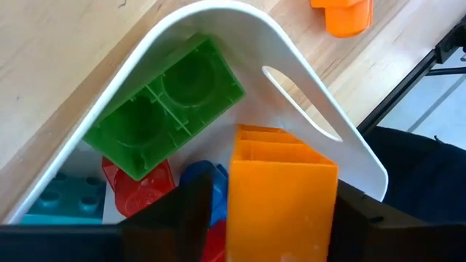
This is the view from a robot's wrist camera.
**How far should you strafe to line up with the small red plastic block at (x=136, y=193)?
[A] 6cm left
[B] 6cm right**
A

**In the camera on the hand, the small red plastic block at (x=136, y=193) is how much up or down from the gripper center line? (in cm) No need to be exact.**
1cm down.

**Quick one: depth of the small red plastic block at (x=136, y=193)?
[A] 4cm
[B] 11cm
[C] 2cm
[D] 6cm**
B

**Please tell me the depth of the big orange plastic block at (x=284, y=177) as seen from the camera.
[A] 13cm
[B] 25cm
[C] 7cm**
C

